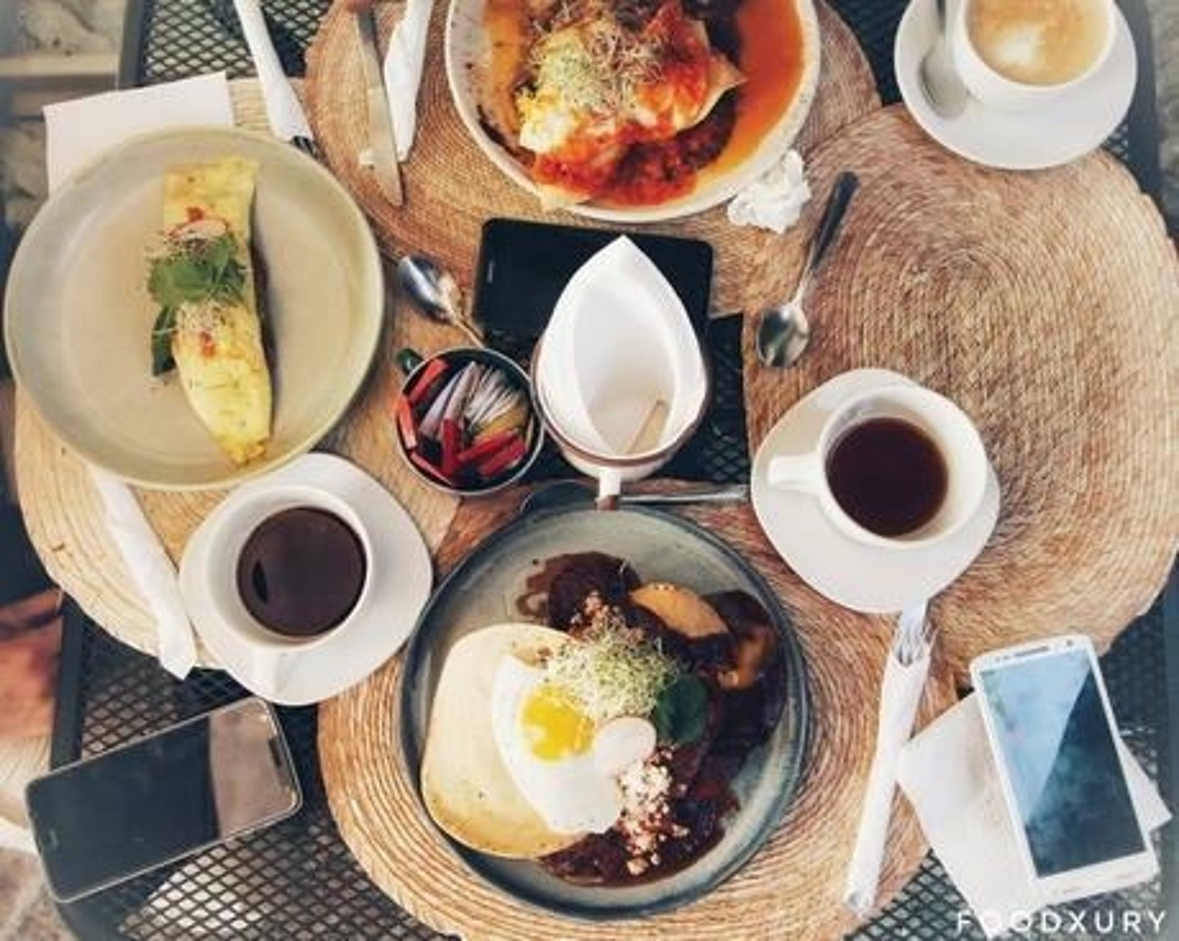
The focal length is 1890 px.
What distance separates the spot at pixel (221, 429) from the camera?
1: 1061 mm
2: 1949 mm
Answer:
1
Estimate depth: the woven round placemat at (185, 511).
1: 1074 mm
2: 497 mm
Answer:
1
Estimate depth: the black smartphone at (162, 798).
1: 1080 mm
2: 2345 mm
Answer:
1
Work out how far the white saucer at (378, 601) is from the camera's viewpoint.
1: 4072 mm
2: 533 mm
3: 1050 mm
4: 2068 mm
Answer:
3
